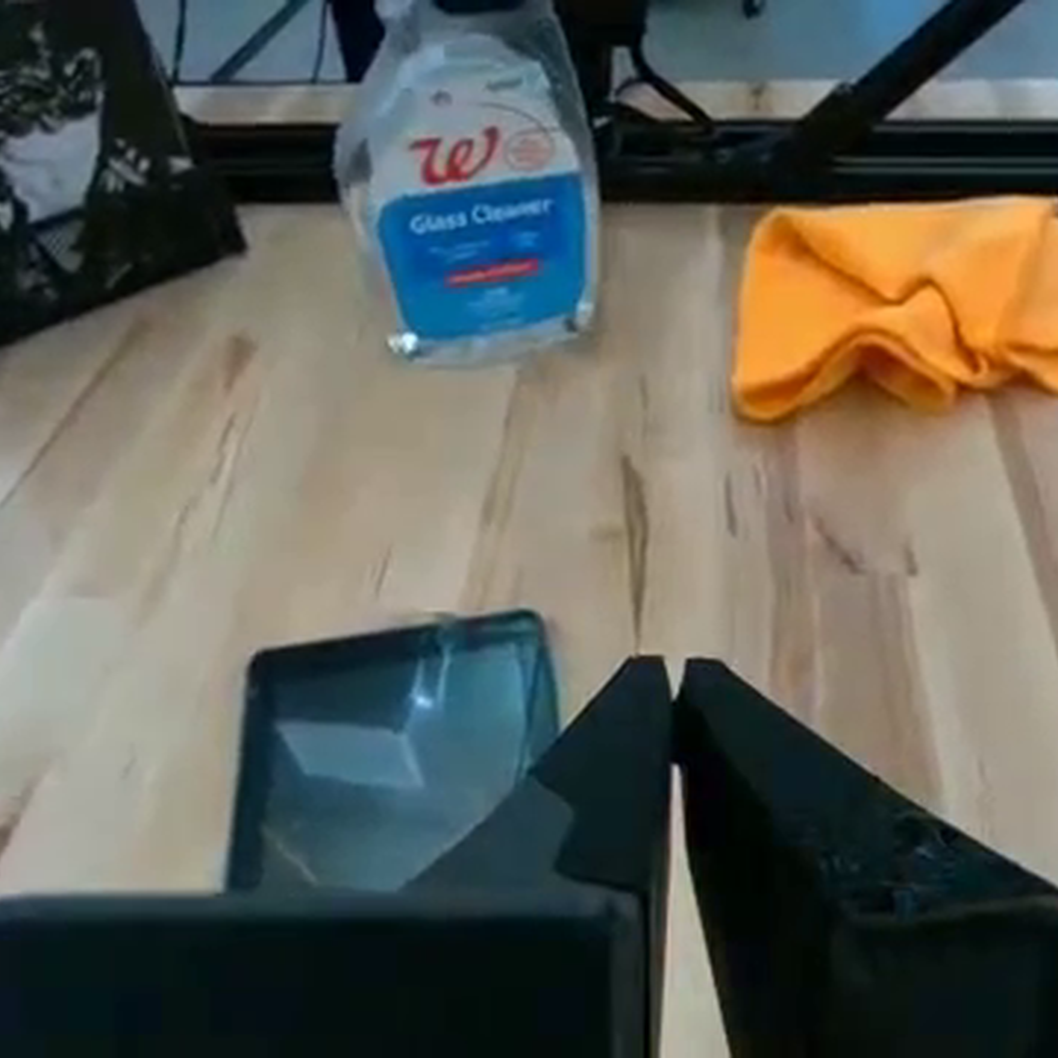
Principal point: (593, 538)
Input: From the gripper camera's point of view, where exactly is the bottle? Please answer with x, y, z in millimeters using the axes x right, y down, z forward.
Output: (-53, -163, 384)
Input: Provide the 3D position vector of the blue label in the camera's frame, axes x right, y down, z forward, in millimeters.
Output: (-48, -129, 417)
